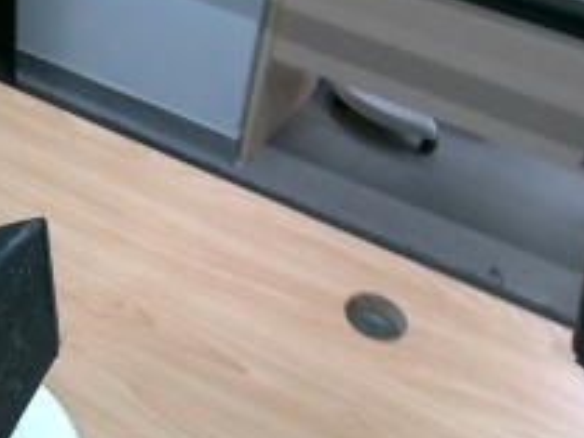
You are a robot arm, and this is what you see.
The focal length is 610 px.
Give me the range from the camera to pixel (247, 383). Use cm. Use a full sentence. Looking through the camera, pixel (247, 383) is about 40 centimeters away.
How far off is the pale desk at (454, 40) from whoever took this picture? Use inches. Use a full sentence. From where the picture was taken, the pale desk at (454, 40) is about 53 inches away.
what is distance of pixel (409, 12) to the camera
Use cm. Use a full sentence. The camera is separated from pixel (409, 12) by 134 centimeters.
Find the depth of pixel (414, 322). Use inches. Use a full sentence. Along the camera's viewing axis, pixel (414, 322) is 19 inches out.
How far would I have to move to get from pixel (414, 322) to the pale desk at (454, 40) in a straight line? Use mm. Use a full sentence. Measured in 3D, the distance from pixel (414, 322) to the pale desk at (454, 40) is 1011 millimeters.
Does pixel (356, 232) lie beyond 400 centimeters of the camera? No
